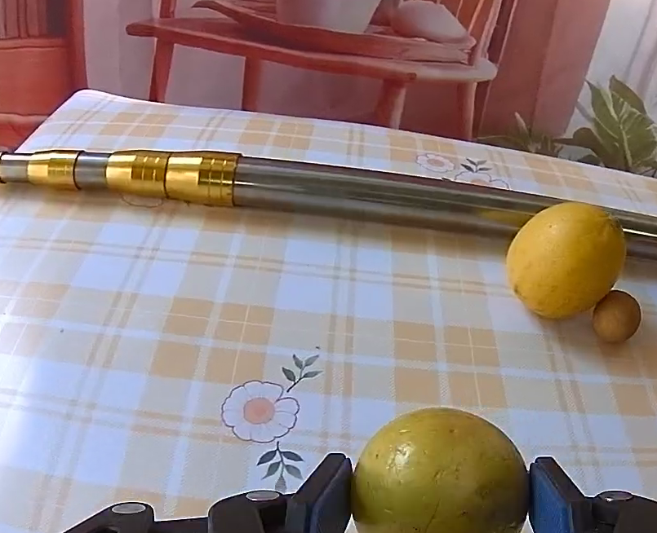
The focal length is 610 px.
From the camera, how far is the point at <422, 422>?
Approximately 12.9 centimeters.
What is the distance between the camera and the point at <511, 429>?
Approximately 24.3 centimeters.
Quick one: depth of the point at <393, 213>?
Approximately 34.4 centimeters.
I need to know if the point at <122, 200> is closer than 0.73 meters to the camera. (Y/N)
Y.
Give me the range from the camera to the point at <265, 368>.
Approximately 26.1 centimeters.
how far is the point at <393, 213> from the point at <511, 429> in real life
Approximately 14.6 centimeters.
